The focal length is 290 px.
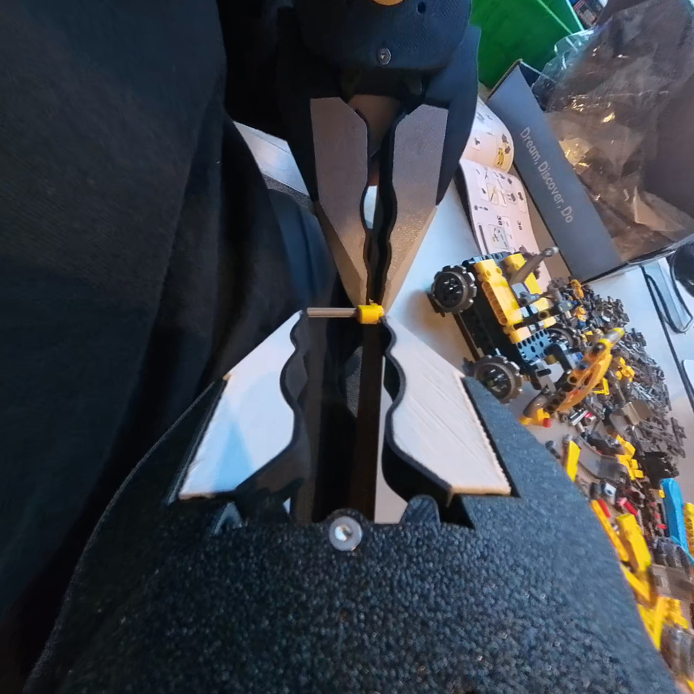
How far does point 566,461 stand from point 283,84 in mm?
341

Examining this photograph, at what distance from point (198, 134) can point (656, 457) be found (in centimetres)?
48.1

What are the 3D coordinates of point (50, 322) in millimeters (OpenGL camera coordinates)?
(-75, 6, -73)

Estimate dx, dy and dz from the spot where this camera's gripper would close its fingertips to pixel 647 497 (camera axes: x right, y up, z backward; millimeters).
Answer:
(313, -170, -149)

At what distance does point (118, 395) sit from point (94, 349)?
1.7cm

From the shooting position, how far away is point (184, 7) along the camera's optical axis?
11.4cm

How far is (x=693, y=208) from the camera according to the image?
1.270 ft

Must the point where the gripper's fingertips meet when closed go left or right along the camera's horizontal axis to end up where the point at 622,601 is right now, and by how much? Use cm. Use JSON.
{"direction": "right", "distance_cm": 4.5}

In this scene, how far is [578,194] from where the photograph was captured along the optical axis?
38.0 centimetres

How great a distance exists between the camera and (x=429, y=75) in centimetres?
12.9

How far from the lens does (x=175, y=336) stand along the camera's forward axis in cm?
11.3

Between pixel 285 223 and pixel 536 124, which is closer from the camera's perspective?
pixel 285 223

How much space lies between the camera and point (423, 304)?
0.823ft

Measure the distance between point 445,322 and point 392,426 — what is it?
0.654 feet

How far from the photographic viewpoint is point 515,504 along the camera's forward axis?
0.060 m

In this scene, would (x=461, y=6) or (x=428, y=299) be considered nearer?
(x=461, y=6)

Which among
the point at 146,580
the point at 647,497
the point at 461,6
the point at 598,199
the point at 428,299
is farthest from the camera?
the point at 598,199

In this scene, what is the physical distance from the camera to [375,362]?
21.3cm

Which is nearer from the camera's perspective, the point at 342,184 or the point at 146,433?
the point at 146,433

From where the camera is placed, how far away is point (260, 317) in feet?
0.481

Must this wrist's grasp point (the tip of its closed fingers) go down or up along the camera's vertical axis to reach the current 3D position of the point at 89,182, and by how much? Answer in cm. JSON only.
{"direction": "up", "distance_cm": 3.4}

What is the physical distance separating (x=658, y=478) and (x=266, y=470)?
435mm

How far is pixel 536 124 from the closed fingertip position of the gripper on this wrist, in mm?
464

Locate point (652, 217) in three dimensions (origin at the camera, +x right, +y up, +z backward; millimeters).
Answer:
(392, 166, -374)

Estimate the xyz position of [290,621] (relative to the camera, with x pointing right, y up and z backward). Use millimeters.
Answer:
(-8, -39, -42)

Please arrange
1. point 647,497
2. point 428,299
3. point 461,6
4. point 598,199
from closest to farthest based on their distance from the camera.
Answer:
point 461,6 < point 428,299 < point 647,497 < point 598,199

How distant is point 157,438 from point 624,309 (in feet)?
2.058
